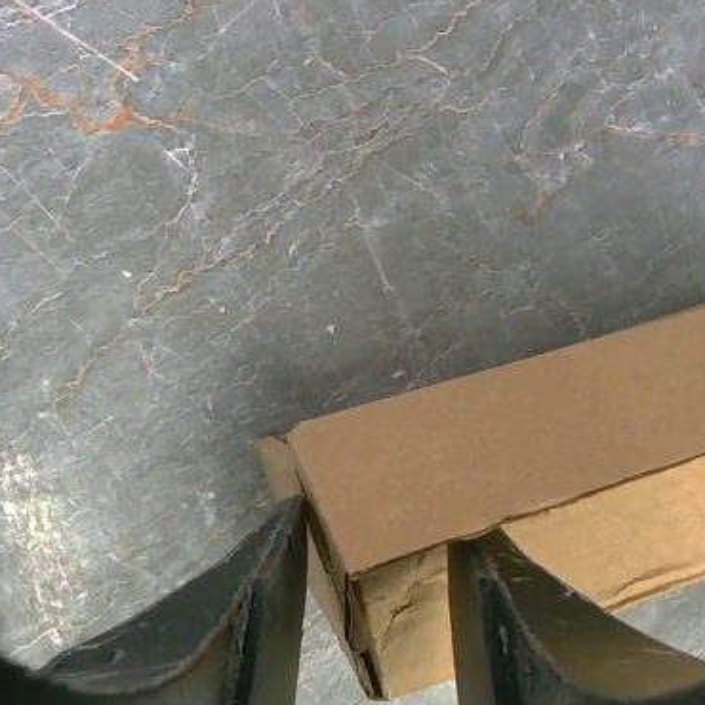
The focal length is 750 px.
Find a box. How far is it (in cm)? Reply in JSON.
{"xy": [648, 458], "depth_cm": 14.0}
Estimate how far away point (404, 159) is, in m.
0.240
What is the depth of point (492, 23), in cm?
24.7
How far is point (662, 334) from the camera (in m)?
0.159
